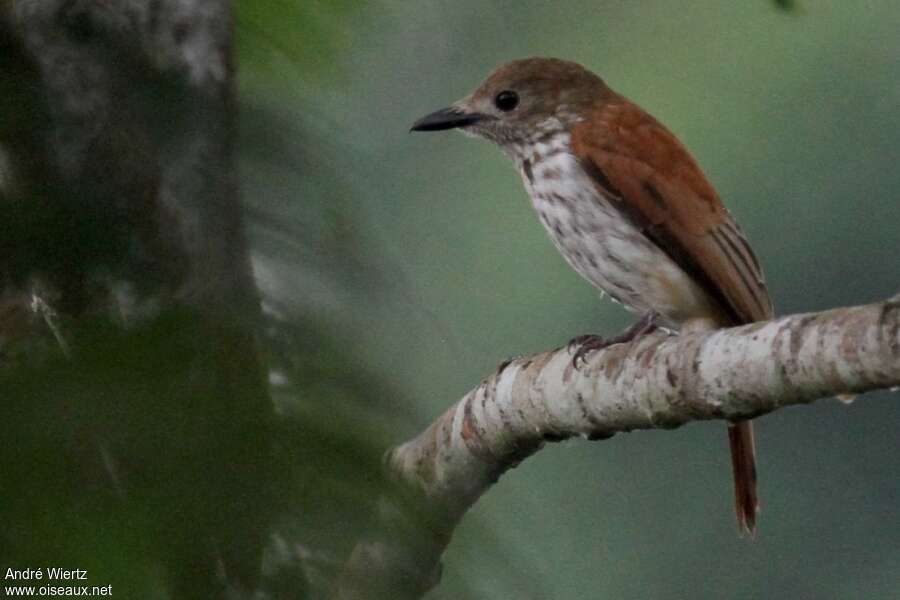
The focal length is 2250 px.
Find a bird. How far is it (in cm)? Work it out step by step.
Pixel: (623, 213)
Edge pixels: (511, 65), (755, 529)
Size in pixels = sqrt((755 - 511)^2 + (529 - 65)^2) = 524 px
Real size ≈ 13.1 cm
Depth = focal length * real size / size in pixels = 2250 * 13.1 / 524 = 56.2 cm
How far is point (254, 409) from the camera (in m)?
0.280
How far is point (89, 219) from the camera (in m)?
0.282
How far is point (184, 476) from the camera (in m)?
0.272
